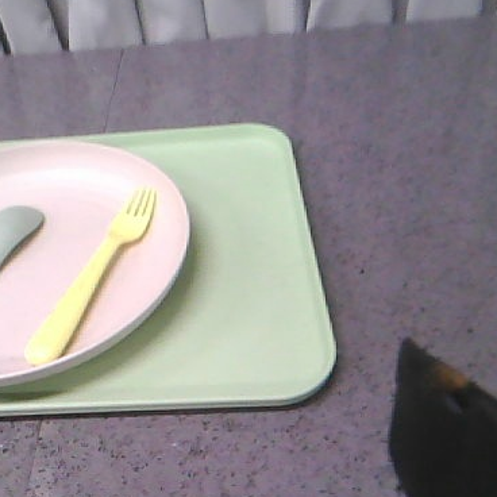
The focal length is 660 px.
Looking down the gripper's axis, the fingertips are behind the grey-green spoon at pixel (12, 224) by 34 centimeters.
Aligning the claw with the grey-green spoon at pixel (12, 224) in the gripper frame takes 11 centimeters to the left and 9 centimeters down.
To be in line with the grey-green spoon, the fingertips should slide 11 centimeters to the left.
